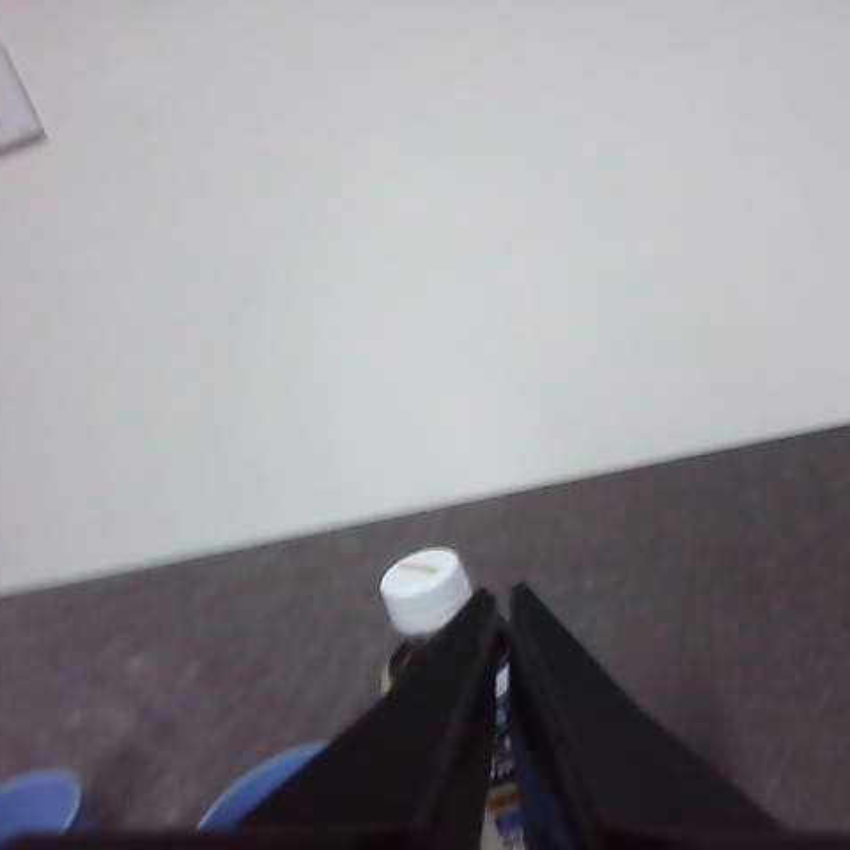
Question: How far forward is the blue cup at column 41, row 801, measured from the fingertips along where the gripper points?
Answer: 20.2 centimeters

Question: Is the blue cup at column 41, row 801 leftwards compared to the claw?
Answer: yes

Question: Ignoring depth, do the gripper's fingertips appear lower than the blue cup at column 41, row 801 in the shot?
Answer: no

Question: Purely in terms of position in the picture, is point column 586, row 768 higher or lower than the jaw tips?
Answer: lower

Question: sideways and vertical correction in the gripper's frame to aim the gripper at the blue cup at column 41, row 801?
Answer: left by 23.0 centimeters, down by 25.1 centimeters

